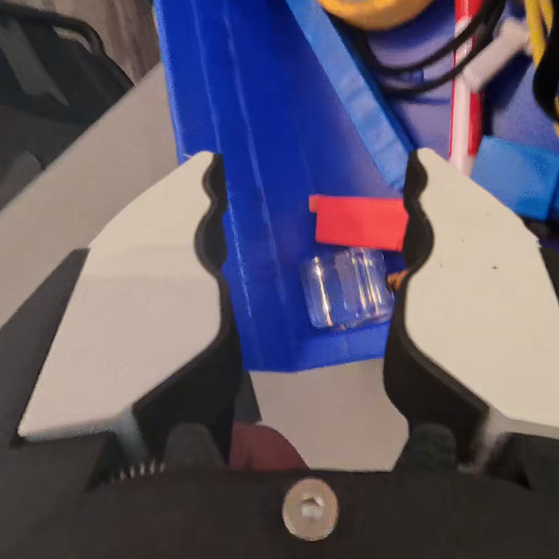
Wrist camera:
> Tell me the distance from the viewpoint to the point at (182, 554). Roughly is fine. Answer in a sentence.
Along the camera's viewing axis, the point at (182, 554) is 0.05 meters out.
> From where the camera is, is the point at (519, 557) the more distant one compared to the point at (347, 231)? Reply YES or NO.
NO
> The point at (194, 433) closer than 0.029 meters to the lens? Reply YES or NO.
NO
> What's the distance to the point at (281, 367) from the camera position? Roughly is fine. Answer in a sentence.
Judging by eye, the point at (281, 367) is 0.25 meters from the camera.
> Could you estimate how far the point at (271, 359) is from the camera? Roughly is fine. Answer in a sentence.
Measured from the camera, the point at (271, 359) is 0.25 meters away.
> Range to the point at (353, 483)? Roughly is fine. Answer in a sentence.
Along the camera's viewing axis, the point at (353, 483) is 0.06 meters out.
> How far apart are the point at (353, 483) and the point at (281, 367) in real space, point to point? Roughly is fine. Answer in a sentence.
The direct distance between the point at (353, 483) and the point at (281, 367) works out to 0.20 meters.
